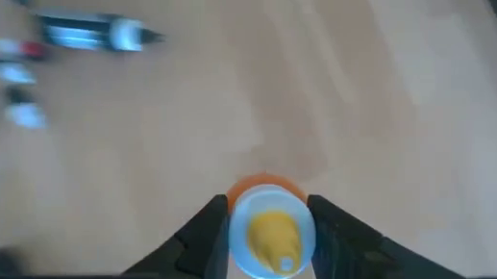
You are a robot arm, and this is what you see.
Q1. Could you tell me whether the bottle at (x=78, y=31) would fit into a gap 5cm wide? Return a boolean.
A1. True

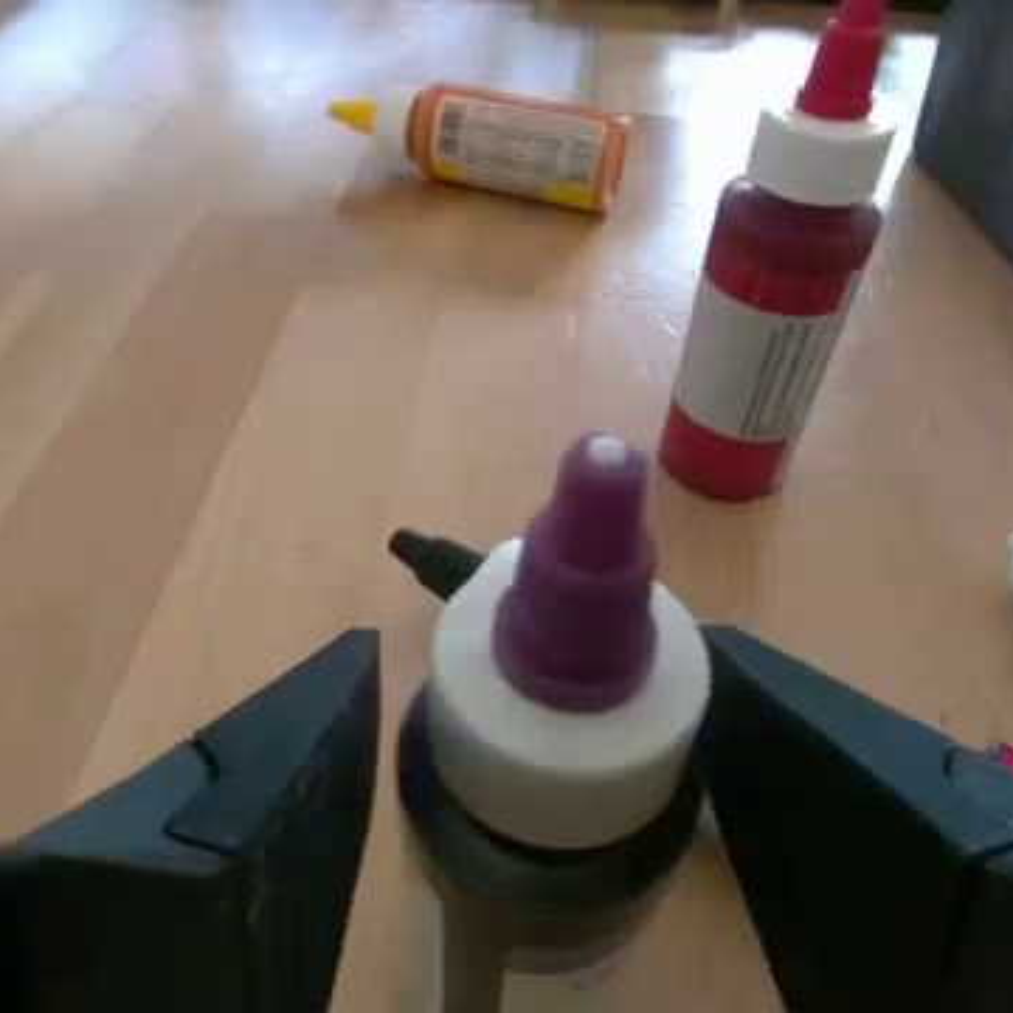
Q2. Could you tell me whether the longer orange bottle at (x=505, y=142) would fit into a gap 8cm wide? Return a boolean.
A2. True

